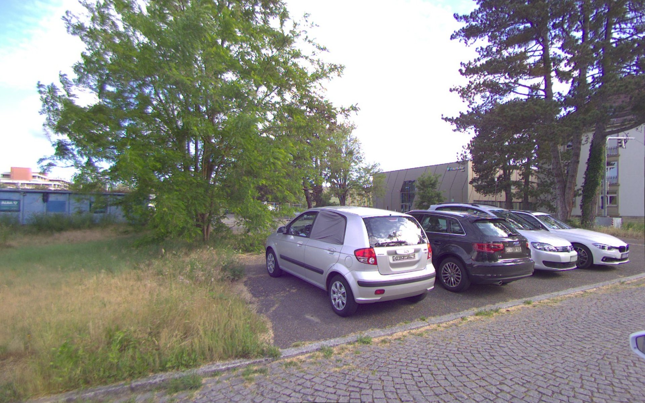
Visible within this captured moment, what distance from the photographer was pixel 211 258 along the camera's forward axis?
24.0 ft

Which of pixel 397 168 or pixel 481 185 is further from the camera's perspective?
pixel 397 168

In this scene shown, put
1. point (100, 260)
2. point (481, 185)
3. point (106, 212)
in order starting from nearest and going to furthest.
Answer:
point (100, 260), point (106, 212), point (481, 185)

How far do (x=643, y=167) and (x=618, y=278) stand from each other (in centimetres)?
4387

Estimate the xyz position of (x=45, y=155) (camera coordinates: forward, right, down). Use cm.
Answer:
(1077, -910, -152)

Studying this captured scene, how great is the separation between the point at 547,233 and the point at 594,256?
1.97 m

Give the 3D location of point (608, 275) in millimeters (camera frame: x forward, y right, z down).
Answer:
(7941, 6798, 1653)

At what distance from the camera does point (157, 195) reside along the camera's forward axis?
6523mm

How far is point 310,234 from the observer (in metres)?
5.44

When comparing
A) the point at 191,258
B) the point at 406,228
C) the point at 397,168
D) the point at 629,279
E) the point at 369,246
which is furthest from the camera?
the point at 397,168

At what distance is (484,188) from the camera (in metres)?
46.0

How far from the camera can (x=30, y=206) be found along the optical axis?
1384 centimetres

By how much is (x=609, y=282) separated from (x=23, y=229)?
18.2m

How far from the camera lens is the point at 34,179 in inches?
599

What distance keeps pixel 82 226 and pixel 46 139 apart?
3.67 m

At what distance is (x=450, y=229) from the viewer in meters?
6.33

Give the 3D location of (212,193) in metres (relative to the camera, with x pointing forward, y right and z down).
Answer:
(9.31, -3.16, -0.29)

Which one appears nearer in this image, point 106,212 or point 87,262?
point 87,262

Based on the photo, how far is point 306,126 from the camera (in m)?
8.77

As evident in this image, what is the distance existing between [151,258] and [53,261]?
1832 mm

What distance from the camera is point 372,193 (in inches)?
1996

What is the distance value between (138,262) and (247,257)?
2489 millimetres

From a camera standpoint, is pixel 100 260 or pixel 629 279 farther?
pixel 629 279
